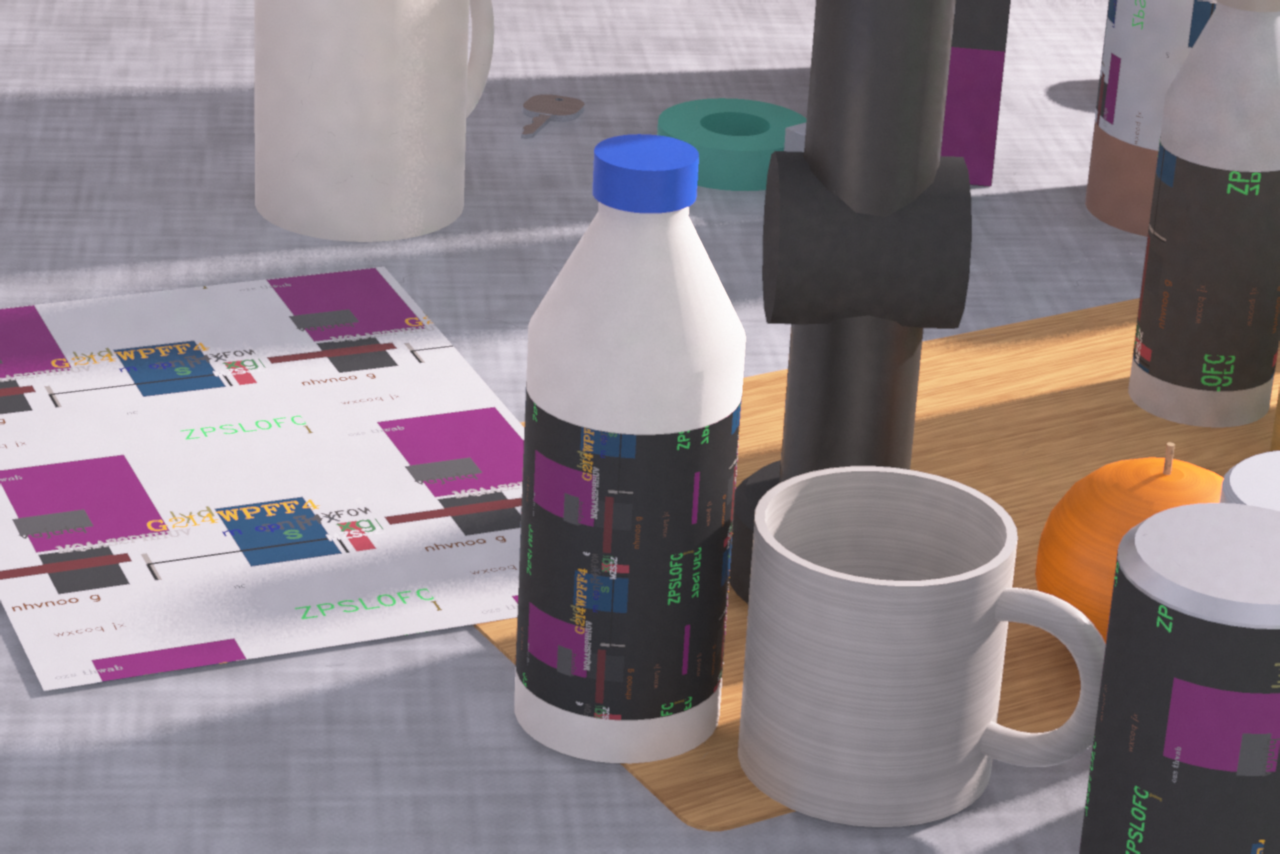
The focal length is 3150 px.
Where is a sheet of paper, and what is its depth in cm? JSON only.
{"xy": [246, 476], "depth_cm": 111.6}
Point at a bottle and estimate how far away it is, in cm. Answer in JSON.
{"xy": [629, 473], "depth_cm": 91.2}
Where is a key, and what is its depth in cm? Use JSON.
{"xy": [549, 111], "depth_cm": 147.6}
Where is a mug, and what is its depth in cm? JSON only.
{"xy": [888, 655], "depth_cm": 90.3}
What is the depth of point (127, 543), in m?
1.066
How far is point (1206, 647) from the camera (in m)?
0.813
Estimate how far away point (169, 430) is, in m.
1.147
